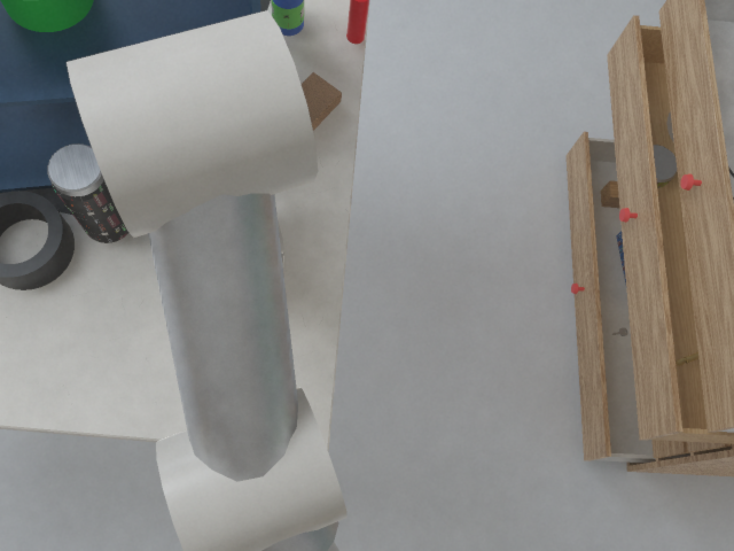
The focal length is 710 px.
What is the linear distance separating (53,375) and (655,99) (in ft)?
4.223

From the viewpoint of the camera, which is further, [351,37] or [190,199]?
[351,37]

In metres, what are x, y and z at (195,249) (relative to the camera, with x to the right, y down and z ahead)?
(-0.103, -0.016, 0.427)

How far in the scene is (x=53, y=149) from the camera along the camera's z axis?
2.946ft

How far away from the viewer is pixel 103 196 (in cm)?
76.8

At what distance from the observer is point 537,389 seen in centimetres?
173.9

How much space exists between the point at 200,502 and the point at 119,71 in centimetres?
29.3

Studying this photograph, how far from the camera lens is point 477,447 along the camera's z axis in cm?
168.1

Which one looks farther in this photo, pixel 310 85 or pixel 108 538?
pixel 108 538

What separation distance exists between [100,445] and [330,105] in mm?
1059

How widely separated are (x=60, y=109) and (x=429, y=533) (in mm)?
1187

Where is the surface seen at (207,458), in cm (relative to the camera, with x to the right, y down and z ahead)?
(-11.4, 13.0, 50.3)

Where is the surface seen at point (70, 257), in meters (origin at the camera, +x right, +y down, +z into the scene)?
(-0.360, -0.022, 0.859)

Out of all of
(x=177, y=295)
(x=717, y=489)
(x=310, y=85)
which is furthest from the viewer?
(x=717, y=489)

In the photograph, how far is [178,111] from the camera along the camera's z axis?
0.382 metres

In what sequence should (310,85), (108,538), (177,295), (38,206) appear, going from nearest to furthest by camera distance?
(177,295) < (38,206) < (310,85) < (108,538)

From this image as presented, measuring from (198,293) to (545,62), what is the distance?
1.844 meters

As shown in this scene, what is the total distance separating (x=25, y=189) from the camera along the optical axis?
884 millimetres

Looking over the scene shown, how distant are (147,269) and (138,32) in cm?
27.7

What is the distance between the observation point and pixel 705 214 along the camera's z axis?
3.854ft

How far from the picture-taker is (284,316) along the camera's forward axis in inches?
19.22

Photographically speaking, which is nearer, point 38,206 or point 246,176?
point 246,176

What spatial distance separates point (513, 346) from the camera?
177.0 centimetres
